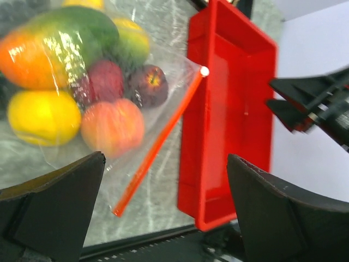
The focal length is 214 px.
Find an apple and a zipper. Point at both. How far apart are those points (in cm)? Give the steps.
Apple: pixel (103, 80), depth ≈ 23.4 cm
Zipper: pixel (158, 143), depth ≈ 28.3 cm
Offset in the image plane ≈ 9.1 cm
Depth offset = 28.3 - 23.4 = 4.9 cm
Total distance = √(offset in the image plane² + depth offset²) = √(9.1² + 4.9²) = 10.3 cm
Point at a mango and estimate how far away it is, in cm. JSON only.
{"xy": [60, 41], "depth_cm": 19.5}
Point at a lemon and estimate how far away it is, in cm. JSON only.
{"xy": [43, 117], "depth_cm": 21.2}
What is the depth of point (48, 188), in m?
0.084
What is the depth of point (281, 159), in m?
0.767
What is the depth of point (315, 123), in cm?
33.7
